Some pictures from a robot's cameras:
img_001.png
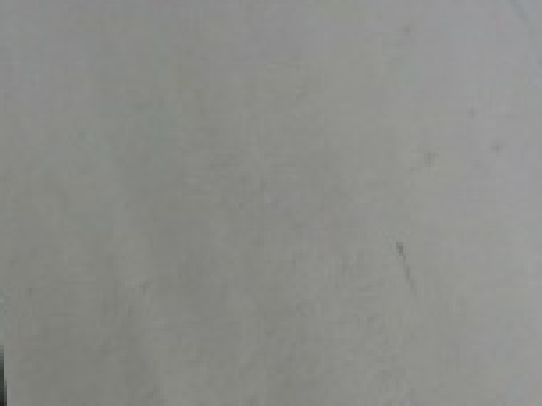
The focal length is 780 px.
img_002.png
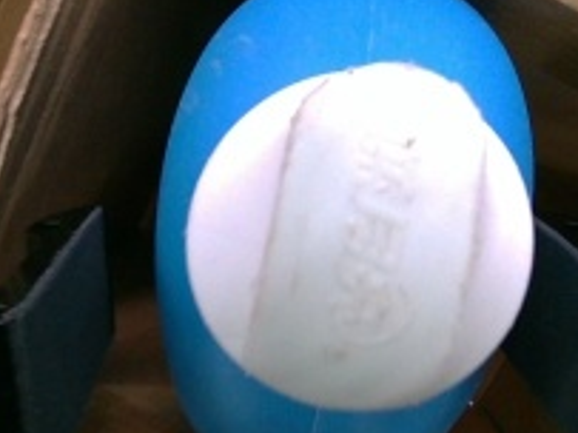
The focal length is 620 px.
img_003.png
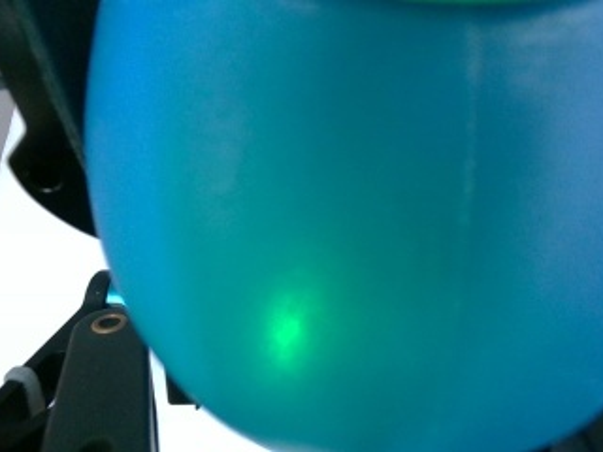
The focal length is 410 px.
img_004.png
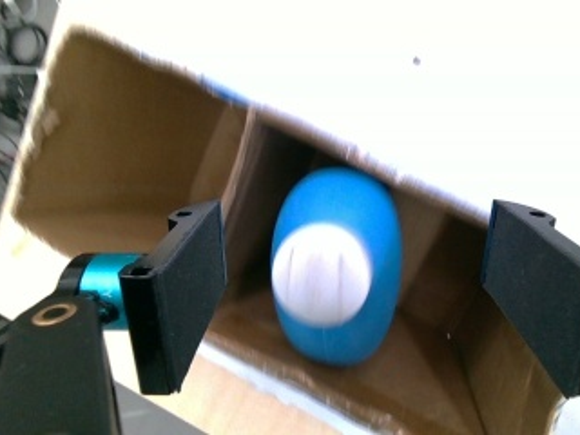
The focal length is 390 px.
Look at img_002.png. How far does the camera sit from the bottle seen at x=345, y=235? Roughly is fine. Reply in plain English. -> Estimated at 6 cm.
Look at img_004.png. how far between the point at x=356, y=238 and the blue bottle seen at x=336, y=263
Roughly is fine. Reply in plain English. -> The distance is about 1 cm.
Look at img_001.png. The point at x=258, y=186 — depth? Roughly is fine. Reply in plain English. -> 21 cm from the camera.
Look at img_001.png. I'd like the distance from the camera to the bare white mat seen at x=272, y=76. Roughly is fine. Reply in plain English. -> It's 21 cm away.
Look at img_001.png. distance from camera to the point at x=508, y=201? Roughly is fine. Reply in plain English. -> Looks like 23 cm.
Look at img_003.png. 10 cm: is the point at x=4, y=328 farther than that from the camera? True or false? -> true
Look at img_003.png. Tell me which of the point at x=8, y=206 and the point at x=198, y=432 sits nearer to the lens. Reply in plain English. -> The point at x=198, y=432 is nearer.
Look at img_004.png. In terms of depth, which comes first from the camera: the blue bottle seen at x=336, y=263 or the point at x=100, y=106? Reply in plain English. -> The blue bottle seen at x=336, y=263 is nearer the lens.
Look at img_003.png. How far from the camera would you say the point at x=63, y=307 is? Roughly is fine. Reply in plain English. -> It's about 21 cm away.
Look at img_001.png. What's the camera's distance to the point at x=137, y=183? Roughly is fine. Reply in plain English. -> The depth is 20 cm.
